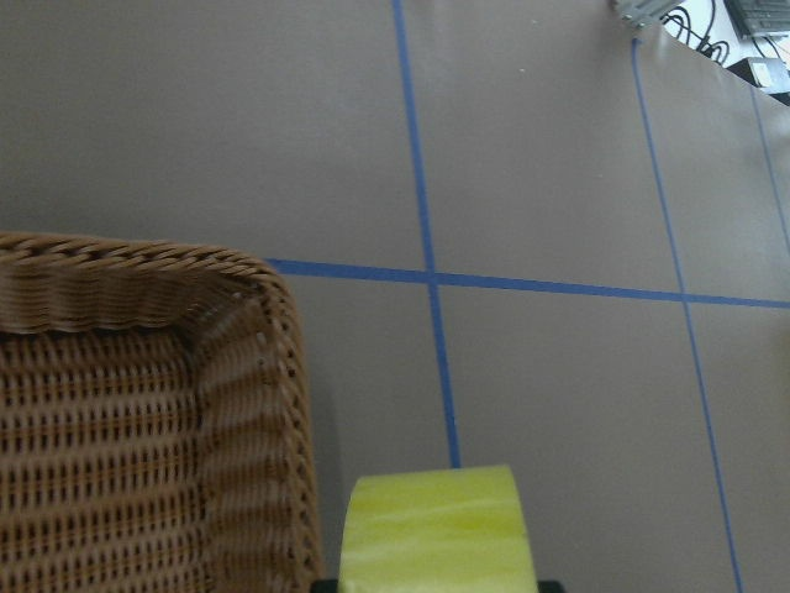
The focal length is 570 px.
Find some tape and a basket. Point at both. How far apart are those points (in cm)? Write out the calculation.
Tape: pixel (432, 531), depth ≈ 15.5 cm
Basket: pixel (157, 451), depth ≈ 28.8 cm
Gap in the image plane ≈ 13.0 cm
Depth gap = 28.8 − 15.5 = 13.3 cm
Distance = √(gap in the image plane² + depth gap²) = √(13.0² + 13.3²) = 18.6 cm
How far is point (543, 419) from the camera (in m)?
0.488
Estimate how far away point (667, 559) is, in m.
0.549
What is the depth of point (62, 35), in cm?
31.9
